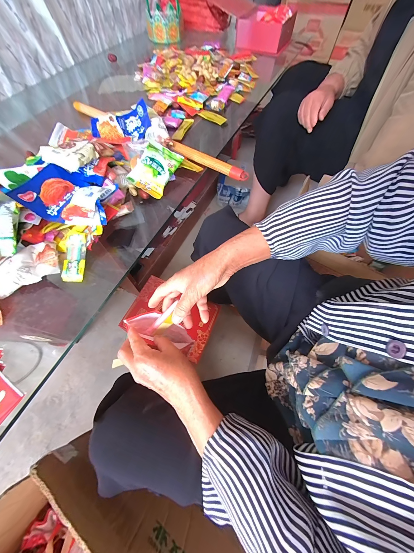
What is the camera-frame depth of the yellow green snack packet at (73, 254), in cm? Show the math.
Edges: (78, 232), (71, 282)
Actual span across the view ≈ 9.6 cm
Apparent span = √((78 - 71)² + (282 - 232)²) = 50 px
Focal length ≈ 200 px
Distance from the camera = focal length × actual span / apparent span = 200 × 9.6 / 50 = 38.4 cm
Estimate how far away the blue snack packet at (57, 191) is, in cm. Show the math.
Edges: (0, 181), (103, 208)
Actual span across the view ≈ 20.9 cm
Apparent span = √((103 - 0)² + (208 - 181)²) = 106 px
Distance from the camera = focal length × actual span / apparent span = 200 × 20.9 / 106 = 39.4 cm
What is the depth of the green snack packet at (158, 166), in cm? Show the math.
Edges: (167, 148), (142, 190)
Actual span across the view ≈ 11.6 cm
Apparent span = √((167 - 142)² + (190 - 148)²) = 49 px
Distance from the camera = focal length × actual span / apparent span = 200 × 11.6 / 49 = 47.3 cm
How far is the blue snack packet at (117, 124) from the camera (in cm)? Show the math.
Edges: (92, 136), (148, 113)
Actual span across the view ≈ 16.1 cm
Apparent span = √((148 - 92)² + (136 - 113)²) = 61 px
Distance from the camera = focal length × actual span / apparent span = 200 × 16.1 / 61 = 52.8 cm
